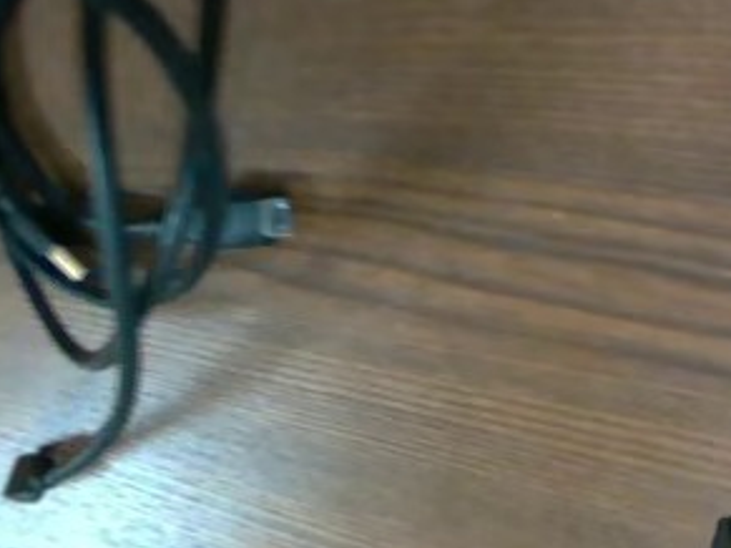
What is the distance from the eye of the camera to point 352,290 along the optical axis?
220 mm

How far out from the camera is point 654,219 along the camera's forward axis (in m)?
0.19

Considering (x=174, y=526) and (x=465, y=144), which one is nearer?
(x=465, y=144)

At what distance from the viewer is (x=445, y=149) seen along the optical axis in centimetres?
20.6

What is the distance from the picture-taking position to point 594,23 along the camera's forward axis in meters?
0.19

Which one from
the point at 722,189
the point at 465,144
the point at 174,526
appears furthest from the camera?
the point at 174,526

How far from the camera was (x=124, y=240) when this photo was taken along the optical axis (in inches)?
9.30

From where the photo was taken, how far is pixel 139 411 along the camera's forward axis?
0.830 feet

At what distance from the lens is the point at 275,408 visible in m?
0.23

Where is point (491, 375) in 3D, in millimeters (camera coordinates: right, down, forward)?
(31, 25, 207)

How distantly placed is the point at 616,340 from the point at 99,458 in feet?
0.55

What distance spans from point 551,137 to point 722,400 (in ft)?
0.23

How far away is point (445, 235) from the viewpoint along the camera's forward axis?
0.21m

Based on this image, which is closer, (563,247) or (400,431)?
(563,247)

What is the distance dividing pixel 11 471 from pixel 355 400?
0.14 meters

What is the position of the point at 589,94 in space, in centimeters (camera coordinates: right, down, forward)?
(5.1, -4.1, 19.1)

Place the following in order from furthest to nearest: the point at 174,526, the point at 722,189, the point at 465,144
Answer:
the point at 174,526, the point at 465,144, the point at 722,189

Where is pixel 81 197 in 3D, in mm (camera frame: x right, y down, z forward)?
(-90, -24, 254)

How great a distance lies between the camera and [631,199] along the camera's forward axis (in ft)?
0.62

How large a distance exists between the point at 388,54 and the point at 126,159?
3.49 inches

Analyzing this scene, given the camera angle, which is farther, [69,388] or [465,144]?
[69,388]

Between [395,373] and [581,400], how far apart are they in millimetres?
47

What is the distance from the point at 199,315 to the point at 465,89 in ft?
0.33
